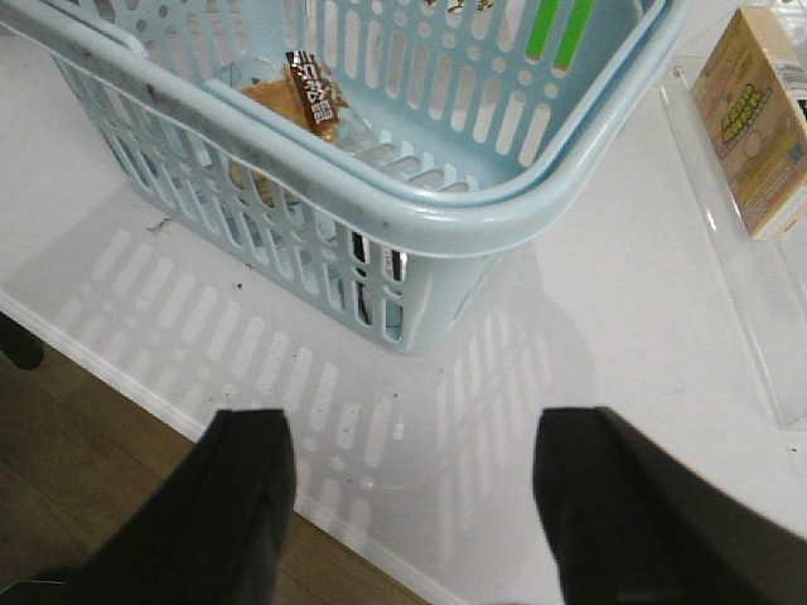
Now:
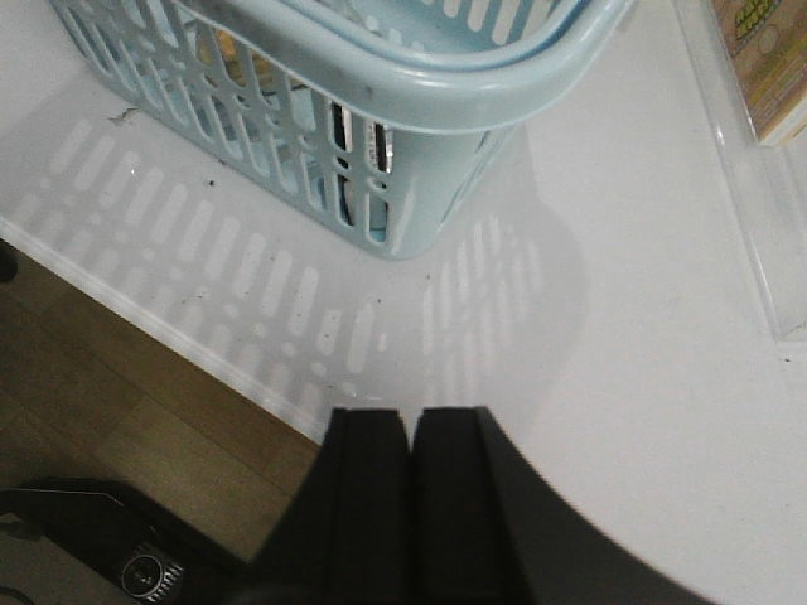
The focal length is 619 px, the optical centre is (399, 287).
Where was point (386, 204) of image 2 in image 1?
[401, 308]
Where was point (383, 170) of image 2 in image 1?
[399, 280]
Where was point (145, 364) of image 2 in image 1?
[163, 450]
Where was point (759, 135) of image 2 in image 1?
[751, 231]
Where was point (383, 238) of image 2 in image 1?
[398, 336]
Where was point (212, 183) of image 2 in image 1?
[240, 285]
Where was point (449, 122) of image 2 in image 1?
[456, 249]
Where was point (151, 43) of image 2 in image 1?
[190, 168]
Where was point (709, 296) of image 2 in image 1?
[713, 387]
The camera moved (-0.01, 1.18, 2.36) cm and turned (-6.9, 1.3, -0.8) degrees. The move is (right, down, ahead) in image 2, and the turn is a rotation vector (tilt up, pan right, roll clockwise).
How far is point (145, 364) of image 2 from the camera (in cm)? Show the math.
Match in image 1: (163, 450)
Lens distortion: small
Without the rotation = (163, 450) rotated by (6.9, -1.3, 0.8) degrees = (151, 370)
Shift in x = 151 - 145 = 6 px, too small to triangulate
Estimated depth ≈ 108.5 cm
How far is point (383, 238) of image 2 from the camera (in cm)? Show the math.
Match in image 1: (398, 336)
Lens distortion: small
Without the rotation = (398, 336) rotated by (6.9, -1.3, 0.8) degrees = (384, 261)
Shift in y = 261 - 238 = 23 px
Pixels from centre = 261 - 287 = -26 px
Depth = (focal length · move down - pixels from centre · move ahead) / shift = (619 · 1.18 - (-26) · 2.36) / 23 = (730.42 - (-61.36)) / 23 = 791.78 / 23 = 34.4 cm
